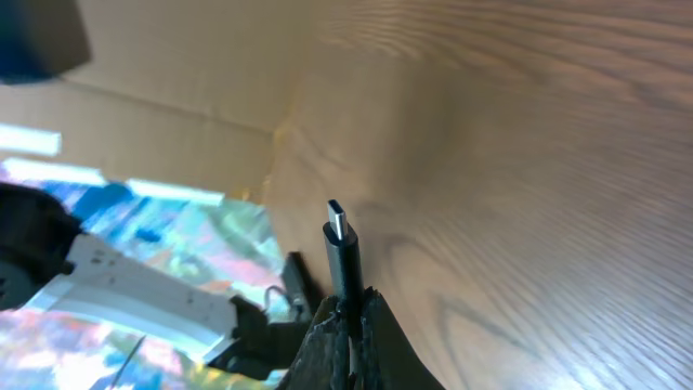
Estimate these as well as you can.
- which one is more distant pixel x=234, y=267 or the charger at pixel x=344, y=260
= pixel x=234, y=267
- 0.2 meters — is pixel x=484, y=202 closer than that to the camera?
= no
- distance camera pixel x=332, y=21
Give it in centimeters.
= 74.2
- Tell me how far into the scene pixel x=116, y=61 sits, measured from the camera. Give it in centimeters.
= 77.8
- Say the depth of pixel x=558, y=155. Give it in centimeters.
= 26.2
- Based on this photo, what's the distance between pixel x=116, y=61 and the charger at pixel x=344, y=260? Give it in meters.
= 0.915
